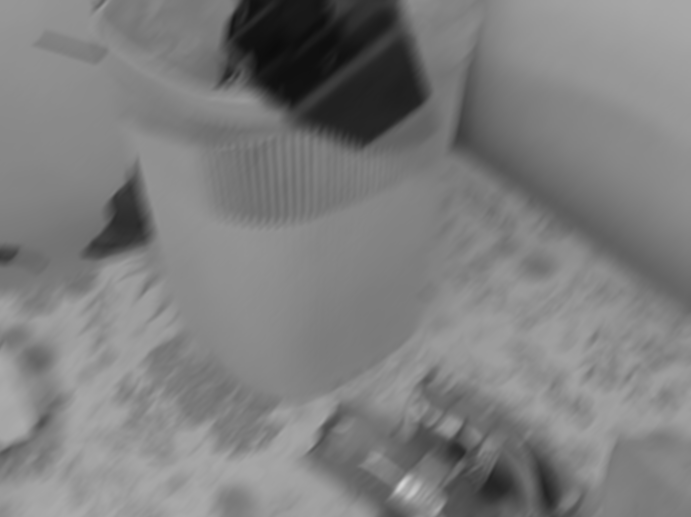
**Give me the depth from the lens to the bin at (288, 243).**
around 53.6 cm

